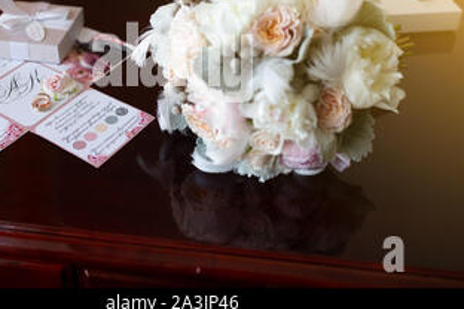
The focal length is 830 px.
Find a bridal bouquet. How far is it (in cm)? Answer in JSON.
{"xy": [272, 64], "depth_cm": 75.8}
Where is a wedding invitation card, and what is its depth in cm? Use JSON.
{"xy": [15, 110], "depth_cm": 92.0}
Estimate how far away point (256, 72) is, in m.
0.767
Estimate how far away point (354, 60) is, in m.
0.758
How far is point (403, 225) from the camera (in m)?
0.794
